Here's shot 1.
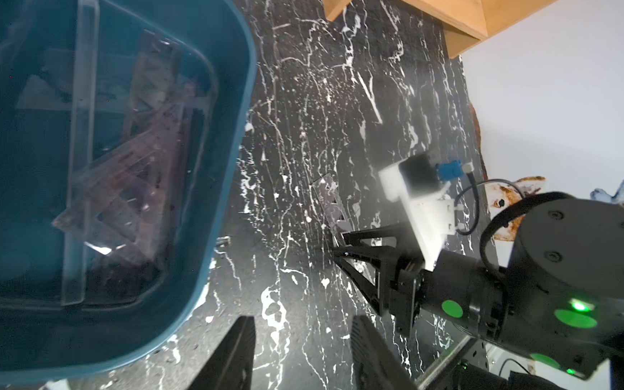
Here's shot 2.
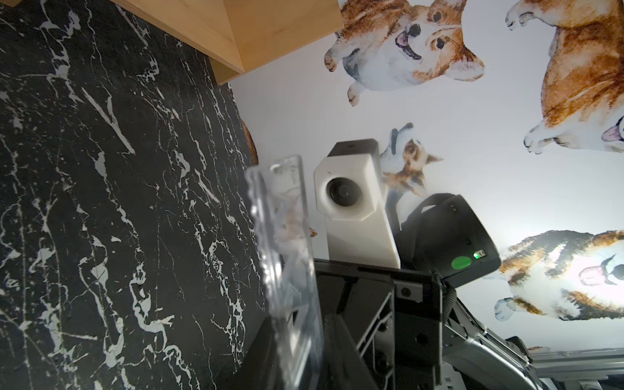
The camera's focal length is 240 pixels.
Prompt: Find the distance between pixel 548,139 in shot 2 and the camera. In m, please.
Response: ~0.543 m

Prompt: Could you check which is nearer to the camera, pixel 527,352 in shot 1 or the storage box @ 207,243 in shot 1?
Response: the storage box @ 207,243 in shot 1

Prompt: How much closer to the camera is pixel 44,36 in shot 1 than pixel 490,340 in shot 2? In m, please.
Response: 0.113 m

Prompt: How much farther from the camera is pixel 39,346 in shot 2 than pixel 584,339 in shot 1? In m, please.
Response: 0.034 m

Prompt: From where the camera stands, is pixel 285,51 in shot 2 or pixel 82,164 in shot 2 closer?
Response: pixel 82,164 in shot 2

